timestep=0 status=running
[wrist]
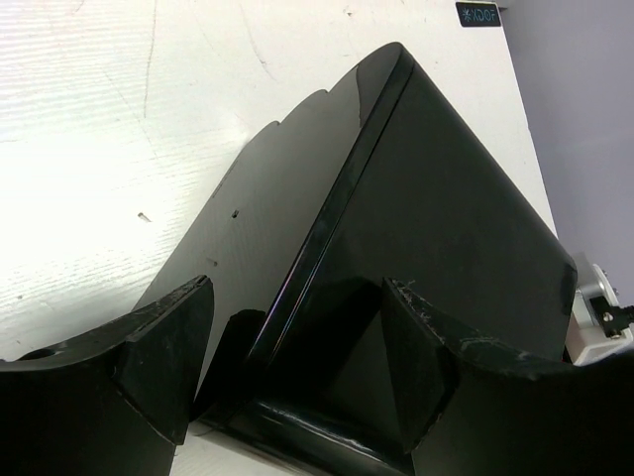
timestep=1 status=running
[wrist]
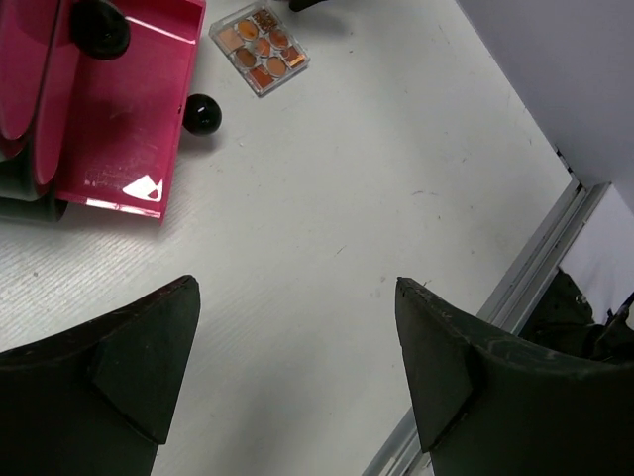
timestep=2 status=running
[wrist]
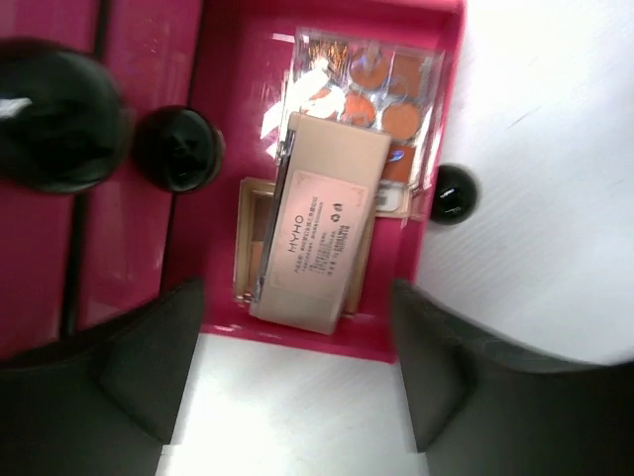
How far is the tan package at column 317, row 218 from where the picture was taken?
0.181 metres.
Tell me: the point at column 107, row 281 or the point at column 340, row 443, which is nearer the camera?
The point at column 107, row 281.
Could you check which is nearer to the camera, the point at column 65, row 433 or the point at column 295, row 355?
The point at column 65, row 433.
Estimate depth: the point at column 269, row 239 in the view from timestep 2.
0.189 metres.
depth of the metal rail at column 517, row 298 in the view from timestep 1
0.444 metres.
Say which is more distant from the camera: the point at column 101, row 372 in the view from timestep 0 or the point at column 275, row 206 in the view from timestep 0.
The point at column 275, row 206 in the view from timestep 0.
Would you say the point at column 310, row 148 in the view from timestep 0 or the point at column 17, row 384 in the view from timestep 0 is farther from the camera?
The point at column 310, row 148 in the view from timestep 0.
